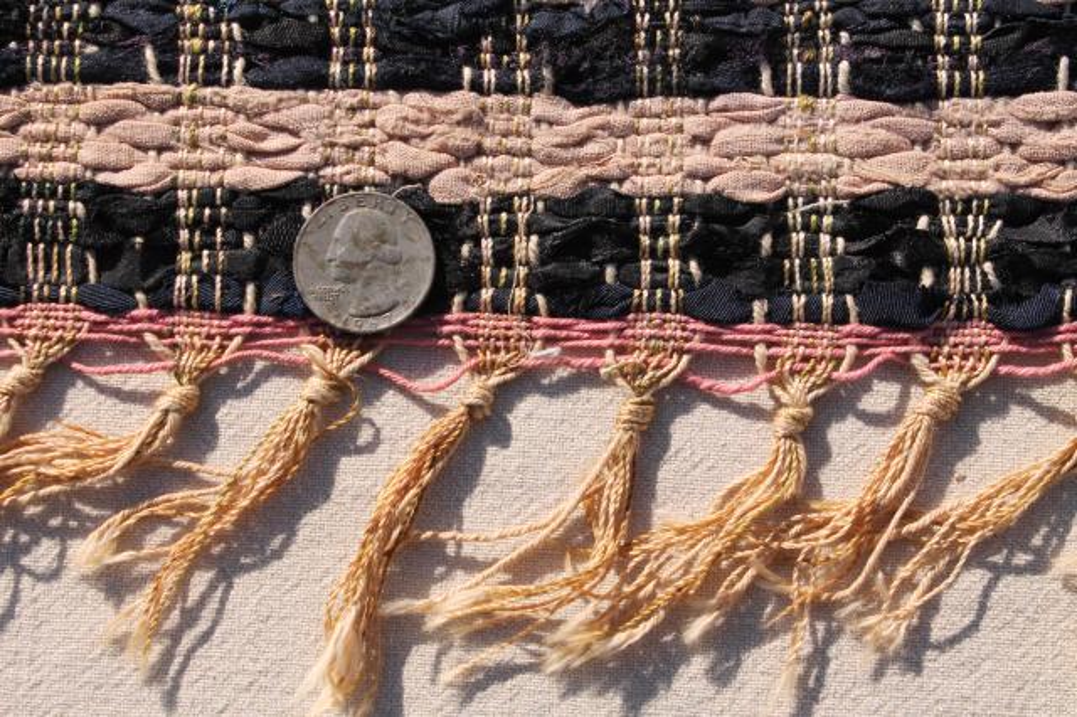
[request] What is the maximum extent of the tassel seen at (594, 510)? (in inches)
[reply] 2.7 inches
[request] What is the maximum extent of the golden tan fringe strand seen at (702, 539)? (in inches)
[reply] 3.0 inches
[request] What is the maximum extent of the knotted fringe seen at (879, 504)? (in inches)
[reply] 2.6 inches
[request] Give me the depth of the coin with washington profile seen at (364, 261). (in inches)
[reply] 11.4 inches
